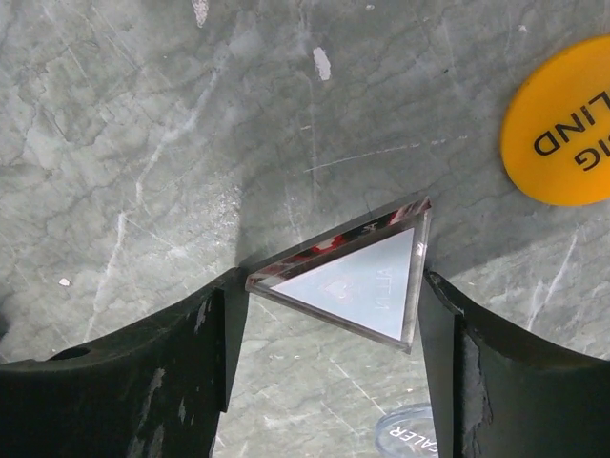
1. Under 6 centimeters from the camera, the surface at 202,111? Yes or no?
no
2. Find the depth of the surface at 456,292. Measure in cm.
Maybe 11.2 centimeters.
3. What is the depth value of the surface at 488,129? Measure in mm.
Roughly 111 millimeters.
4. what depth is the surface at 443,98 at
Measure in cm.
The depth is 10.7 centimeters.
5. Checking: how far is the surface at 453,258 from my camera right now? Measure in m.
It's 0.140 meters away.
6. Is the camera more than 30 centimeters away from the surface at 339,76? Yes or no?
no
